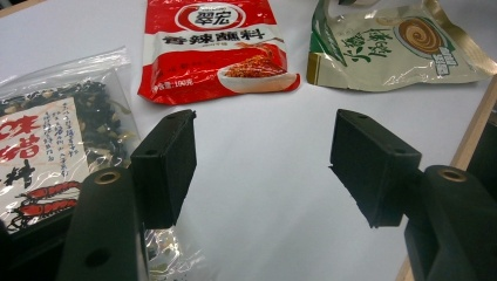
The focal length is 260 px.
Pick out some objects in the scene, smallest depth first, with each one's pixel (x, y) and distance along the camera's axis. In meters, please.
clear plastic food bag: [170, 258]; 0.146 m
clear plastic food bag: [61, 124]; 0.196 m
red seasoning packet: [195, 50]; 0.254 m
green food pouch: [387, 49]; 0.265 m

